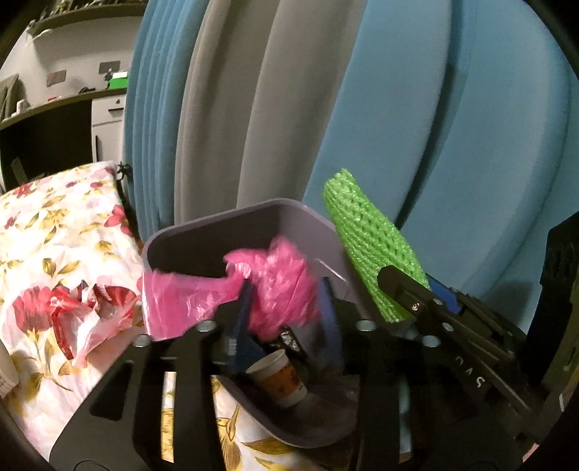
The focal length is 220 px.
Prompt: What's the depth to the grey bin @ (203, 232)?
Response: 0.230 meters

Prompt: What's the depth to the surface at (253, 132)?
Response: 0.297 meters

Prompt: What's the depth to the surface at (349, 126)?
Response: 0.239 meters

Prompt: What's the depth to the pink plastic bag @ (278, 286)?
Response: 0.124 meters

